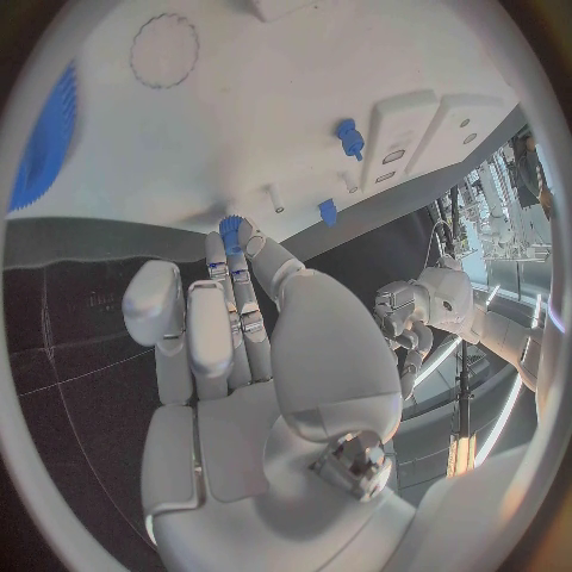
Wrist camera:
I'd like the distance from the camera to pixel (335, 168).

approx. 12.6 cm

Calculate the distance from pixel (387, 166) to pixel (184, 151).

approx. 17.2 cm

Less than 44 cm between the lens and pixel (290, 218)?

yes

